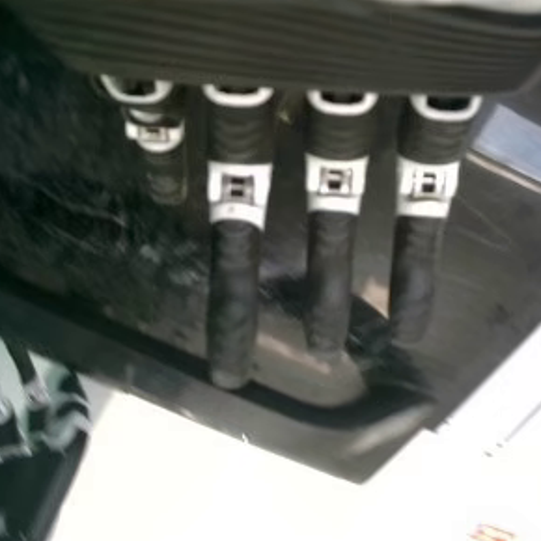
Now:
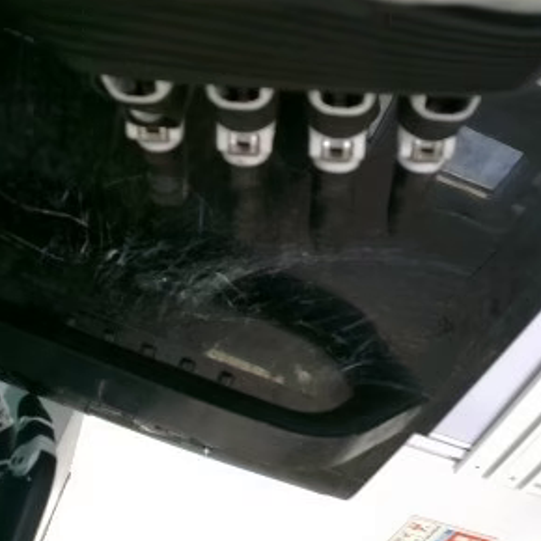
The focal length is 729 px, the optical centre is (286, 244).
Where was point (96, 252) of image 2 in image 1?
[130, 247]
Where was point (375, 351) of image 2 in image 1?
[390, 353]
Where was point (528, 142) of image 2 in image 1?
moved
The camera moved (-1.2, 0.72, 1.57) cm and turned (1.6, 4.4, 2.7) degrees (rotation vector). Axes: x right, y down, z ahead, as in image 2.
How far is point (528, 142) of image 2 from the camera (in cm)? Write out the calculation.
Same point in image 1: it moved, so can't triangulate
Estimated depth ≈ 19.1 cm
